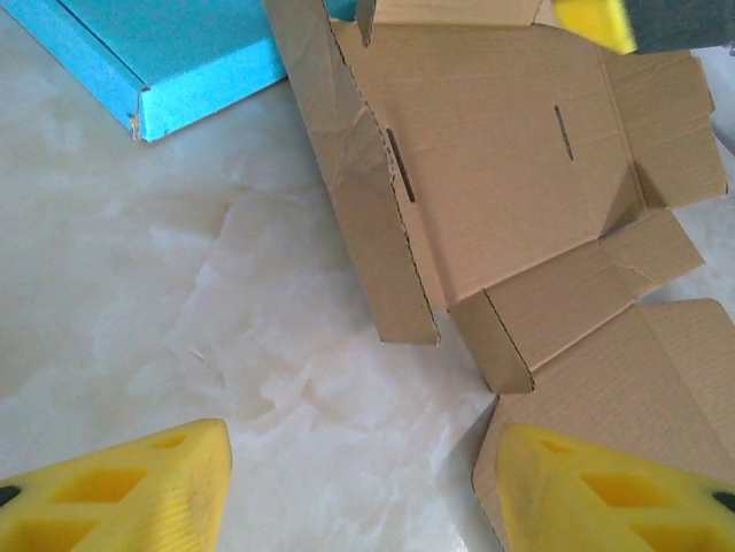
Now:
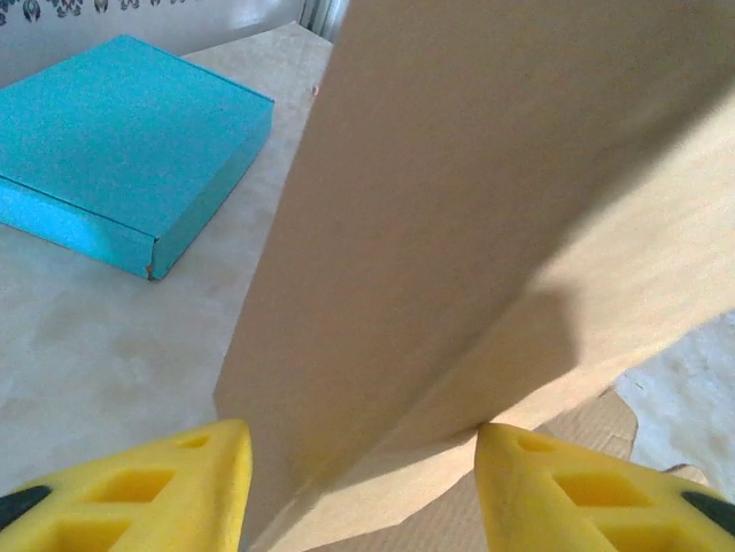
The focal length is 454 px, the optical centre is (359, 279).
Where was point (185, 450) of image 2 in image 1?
on the gripper
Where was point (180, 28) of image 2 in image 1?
out of view
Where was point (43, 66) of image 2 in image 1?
out of view
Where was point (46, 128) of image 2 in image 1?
out of view
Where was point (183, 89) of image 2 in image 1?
out of view
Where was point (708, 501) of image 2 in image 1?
on the gripper
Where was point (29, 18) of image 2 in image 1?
out of view
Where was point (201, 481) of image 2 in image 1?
on the gripper
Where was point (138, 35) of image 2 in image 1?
out of view
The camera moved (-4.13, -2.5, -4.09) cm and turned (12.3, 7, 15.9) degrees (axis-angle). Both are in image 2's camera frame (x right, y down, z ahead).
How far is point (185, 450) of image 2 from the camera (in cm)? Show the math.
In image 1: it moves with the camera, so can't triangulate
Depth ≈ 7.7 cm
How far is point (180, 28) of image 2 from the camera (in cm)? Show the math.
In image 1: out of view, so can't triangulate
Depth ≈ 44.2 cm
